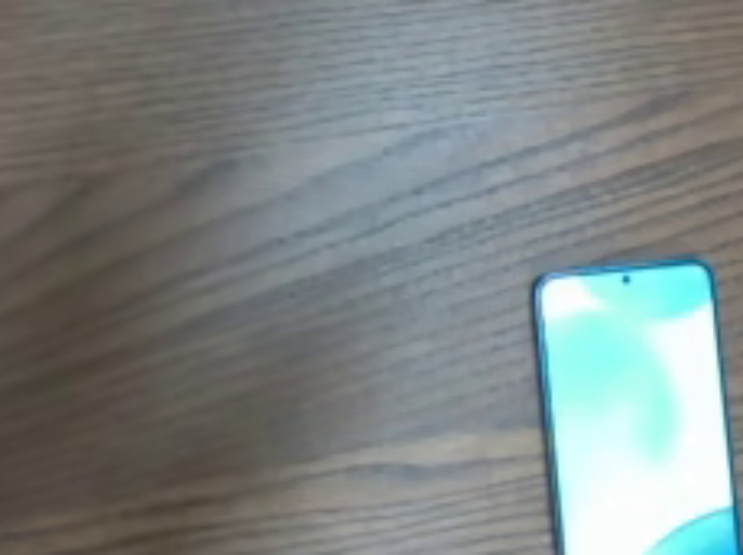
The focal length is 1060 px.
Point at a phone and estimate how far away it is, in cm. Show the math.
Pixel: (627, 316)
Endpoints: (553, 475), (730, 458)
Size in pixels = √((730 − 553)² + (475 − 458)²) = 178 px
True size ≈ 7.4 cm
Distance from the camera = focal length × true size ÷ size in pixels = 1060 × 7.4 ÷ 178 = 44.1 cm
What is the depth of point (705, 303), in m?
0.43
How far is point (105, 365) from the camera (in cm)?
39.0
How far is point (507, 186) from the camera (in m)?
0.43
